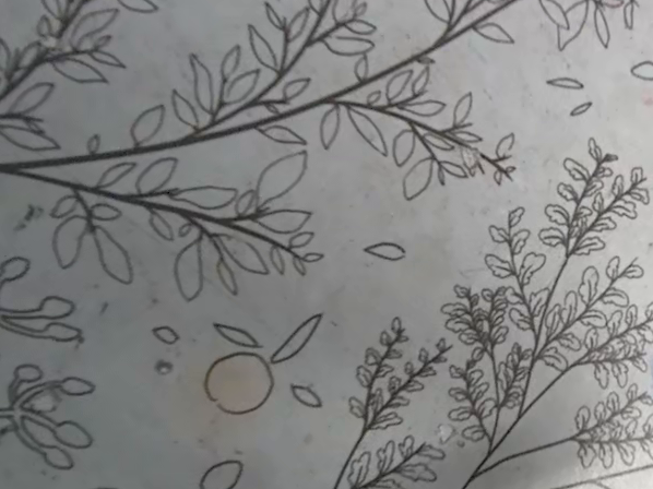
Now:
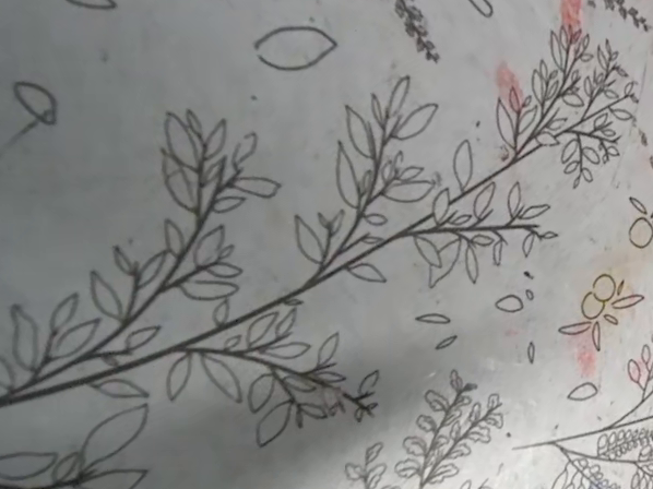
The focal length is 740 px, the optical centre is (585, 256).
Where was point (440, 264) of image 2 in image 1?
[568, 26]
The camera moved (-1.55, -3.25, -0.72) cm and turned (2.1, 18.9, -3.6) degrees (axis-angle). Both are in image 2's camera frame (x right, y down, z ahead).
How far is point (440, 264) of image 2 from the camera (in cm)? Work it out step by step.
Match in image 1: (568, 26)
Lens distortion: small, but non-square pixels can throw off triangulation
Estimated depth: about 11.9 cm
